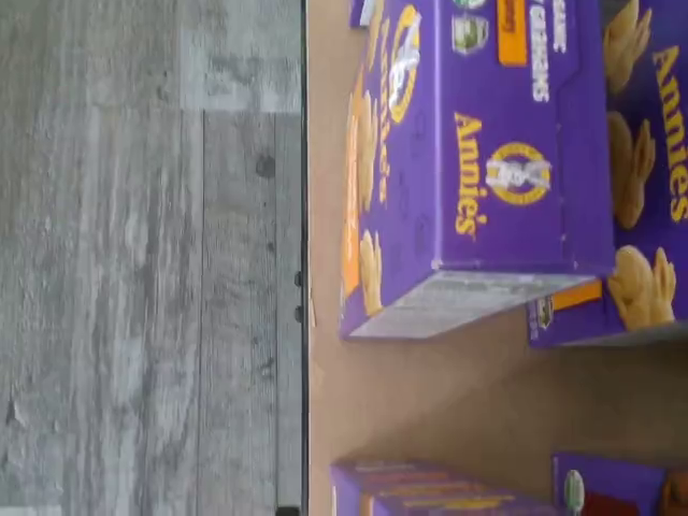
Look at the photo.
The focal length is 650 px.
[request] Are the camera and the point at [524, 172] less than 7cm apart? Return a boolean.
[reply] False
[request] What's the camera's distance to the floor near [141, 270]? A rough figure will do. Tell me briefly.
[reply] Close to 41cm.
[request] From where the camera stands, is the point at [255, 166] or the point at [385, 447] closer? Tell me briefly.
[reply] Looks like the point at [385, 447].
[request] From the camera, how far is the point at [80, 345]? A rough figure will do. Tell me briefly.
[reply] Somewhere near 39cm.
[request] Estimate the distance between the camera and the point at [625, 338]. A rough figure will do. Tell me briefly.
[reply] I'd estimate 30cm.
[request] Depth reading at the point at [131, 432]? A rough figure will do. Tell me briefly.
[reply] Looks like 39cm.
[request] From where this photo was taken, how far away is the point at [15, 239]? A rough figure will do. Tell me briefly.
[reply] Approximately 40cm.
